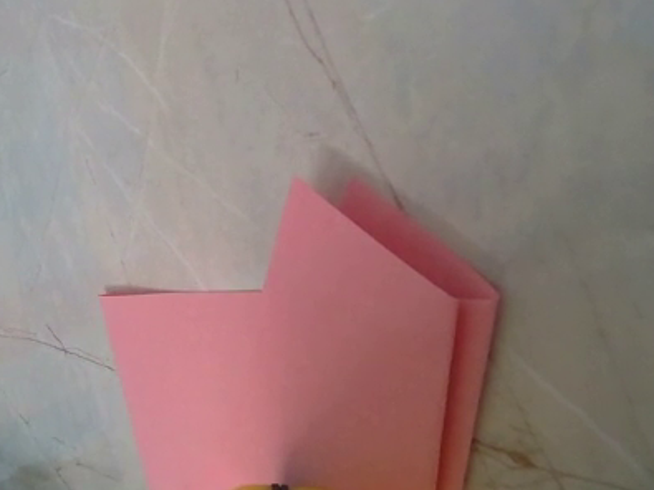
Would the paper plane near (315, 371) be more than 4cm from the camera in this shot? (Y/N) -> Y
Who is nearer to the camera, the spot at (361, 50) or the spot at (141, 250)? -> spot at (361, 50)
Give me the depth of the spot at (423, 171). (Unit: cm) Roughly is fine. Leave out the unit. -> 7
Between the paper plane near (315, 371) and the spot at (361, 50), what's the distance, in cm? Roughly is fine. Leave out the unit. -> 4
